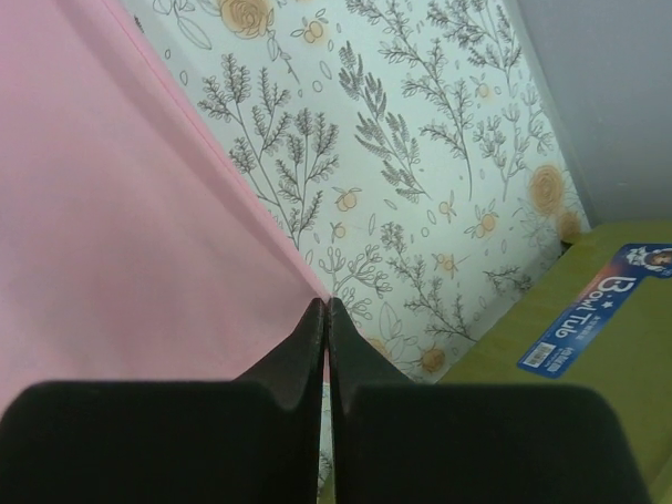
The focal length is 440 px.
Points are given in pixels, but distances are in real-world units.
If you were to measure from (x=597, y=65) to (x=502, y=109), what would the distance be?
8.1cm

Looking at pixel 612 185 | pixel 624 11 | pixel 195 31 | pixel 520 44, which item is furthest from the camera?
pixel 612 185

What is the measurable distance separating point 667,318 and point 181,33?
28.5 cm

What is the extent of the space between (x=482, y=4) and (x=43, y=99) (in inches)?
10.95

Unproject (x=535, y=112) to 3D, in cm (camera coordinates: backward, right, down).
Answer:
(-33.2, 15.2, -10.7)

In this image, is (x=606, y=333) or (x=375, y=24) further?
(x=375, y=24)

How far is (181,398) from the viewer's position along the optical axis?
0.108 feet

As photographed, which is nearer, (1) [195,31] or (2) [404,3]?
(1) [195,31]

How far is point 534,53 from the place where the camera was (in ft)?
1.09

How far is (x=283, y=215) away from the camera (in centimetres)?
25.0

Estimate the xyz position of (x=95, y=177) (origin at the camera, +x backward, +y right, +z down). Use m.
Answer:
(-0.201, -0.113, -0.035)

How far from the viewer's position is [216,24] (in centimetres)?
22.6

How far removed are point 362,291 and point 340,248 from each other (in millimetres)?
32

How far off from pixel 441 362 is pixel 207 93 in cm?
23.1

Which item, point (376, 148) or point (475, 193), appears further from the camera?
point (475, 193)

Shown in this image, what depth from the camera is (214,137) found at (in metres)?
0.23

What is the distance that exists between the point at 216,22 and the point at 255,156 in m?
0.07

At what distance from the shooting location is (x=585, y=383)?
0.21 m

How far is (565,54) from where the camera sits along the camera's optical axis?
334 millimetres

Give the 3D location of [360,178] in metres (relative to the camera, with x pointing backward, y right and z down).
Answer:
(-0.271, 0.015, -0.045)

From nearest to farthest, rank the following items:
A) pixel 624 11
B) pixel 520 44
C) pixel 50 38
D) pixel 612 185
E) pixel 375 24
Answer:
pixel 50 38
pixel 375 24
pixel 624 11
pixel 520 44
pixel 612 185

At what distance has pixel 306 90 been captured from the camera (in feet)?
0.82

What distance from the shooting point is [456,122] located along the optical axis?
0.30m
